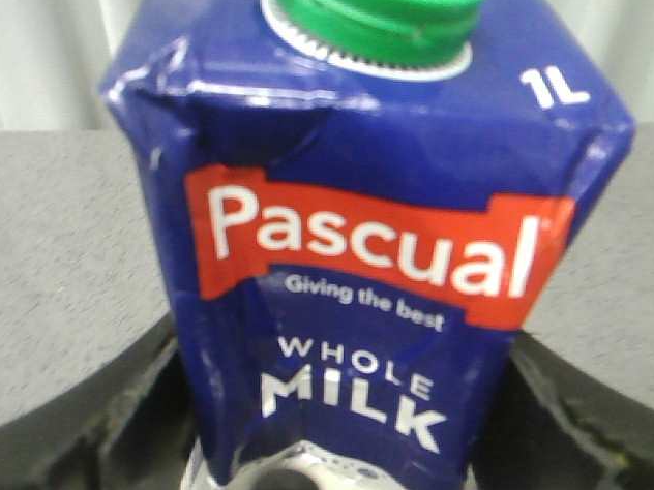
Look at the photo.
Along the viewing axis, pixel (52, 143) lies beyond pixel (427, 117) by 0.40 m.
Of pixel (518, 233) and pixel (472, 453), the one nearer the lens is pixel (518, 233).
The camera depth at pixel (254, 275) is 0.08 m.
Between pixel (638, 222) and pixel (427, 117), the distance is 0.40 m.
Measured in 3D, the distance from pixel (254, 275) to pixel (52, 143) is 0.46 m.
